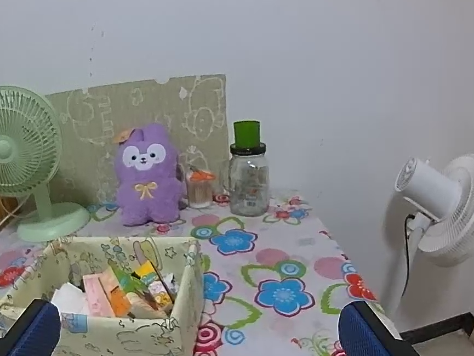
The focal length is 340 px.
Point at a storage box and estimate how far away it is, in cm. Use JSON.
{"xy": [126, 349], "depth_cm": 28.7}
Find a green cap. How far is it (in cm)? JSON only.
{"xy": [245, 129], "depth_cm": 62.2}
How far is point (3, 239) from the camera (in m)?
0.656
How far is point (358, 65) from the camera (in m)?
0.693
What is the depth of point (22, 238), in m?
0.656
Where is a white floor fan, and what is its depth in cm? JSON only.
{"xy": [458, 203], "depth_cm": 60.4}
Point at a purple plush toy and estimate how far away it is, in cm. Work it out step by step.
Position in the image: (150, 191)
Edge pixels: (117, 176), (176, 171)
Apparent span = sqrt((176 - 117)^2 + (176 - 171)^2) = 59 px
Actual span ≈ 12.3 cm
Distance = focal length * actual span / apparent span = 340 * 12.3 / 59 = 70.9 cm
